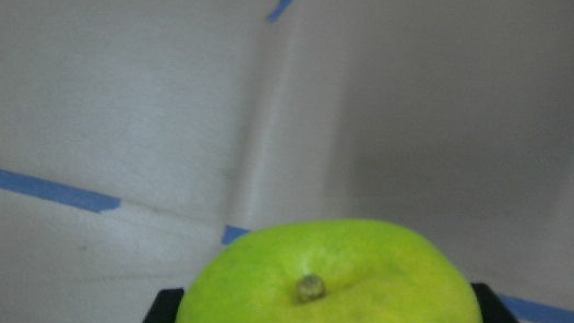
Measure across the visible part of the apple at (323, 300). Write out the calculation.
Physical span ~ 7.8 cm
Endpoints: (182, 300), (476, 300)
Span in the image = 476 - 182 = 294 px
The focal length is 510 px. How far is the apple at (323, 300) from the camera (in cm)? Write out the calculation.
Depth = focal length * physical span / span in the image = 510 * 7.8 / 294 = 13.5 cm
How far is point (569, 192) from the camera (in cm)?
21.2
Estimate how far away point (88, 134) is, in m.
0.232
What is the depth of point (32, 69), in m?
0.229
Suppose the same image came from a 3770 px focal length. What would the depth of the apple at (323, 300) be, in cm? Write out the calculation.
Depth = focal length * physical span / span in the image = 3770 * 7.8 / 294 = 100.0 cm
